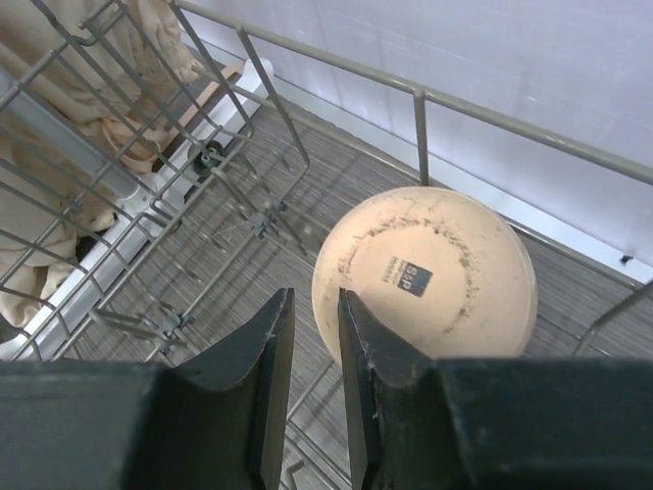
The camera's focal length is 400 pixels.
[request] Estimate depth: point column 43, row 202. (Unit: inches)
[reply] About 12.0 in from the camera.
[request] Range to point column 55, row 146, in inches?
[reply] It's roughly 10.9 in from the lens.
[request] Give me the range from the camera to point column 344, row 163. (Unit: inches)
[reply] About 13.9 in from the camera.
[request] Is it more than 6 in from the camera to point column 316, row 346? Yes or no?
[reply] yes
